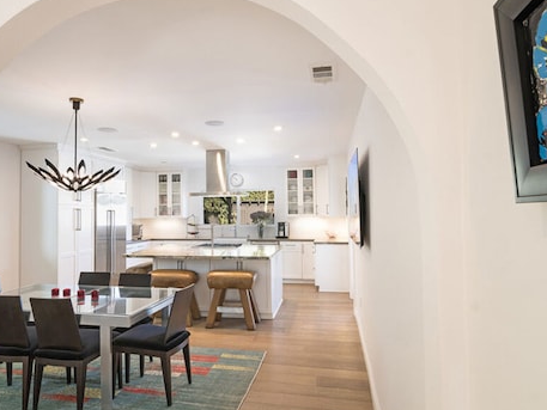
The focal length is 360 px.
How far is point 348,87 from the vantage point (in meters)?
3.15

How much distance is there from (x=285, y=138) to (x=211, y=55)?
9.40ft

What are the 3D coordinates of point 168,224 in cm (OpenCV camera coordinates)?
(-263, 47, 877)

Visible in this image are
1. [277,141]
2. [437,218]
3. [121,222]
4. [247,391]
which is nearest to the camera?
[437,218]

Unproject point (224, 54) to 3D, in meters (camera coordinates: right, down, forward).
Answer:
(-0.34, -1.04, 2.44)

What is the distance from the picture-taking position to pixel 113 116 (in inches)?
154

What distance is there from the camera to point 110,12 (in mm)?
1864

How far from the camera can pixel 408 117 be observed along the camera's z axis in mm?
1012

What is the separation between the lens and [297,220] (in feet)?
27.1

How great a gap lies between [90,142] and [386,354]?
506cm

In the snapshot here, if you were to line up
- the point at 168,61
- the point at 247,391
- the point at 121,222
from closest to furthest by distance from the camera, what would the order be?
the point at 168,61 < the point at 247,391 < the point at 121,222

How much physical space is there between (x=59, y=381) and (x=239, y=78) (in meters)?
3.11

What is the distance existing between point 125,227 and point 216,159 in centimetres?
281

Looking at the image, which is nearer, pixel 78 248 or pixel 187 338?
pixel 187 338

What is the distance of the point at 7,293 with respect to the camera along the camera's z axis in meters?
3.28

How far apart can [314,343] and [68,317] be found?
265 cm

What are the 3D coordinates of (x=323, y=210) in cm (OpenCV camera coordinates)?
(105, 12, 776)

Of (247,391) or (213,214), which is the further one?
(213,214)

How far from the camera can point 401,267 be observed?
1766 millimetres

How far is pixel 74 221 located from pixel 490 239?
626cm

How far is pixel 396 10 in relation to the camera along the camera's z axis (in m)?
1.04

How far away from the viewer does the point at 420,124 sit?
1.01m
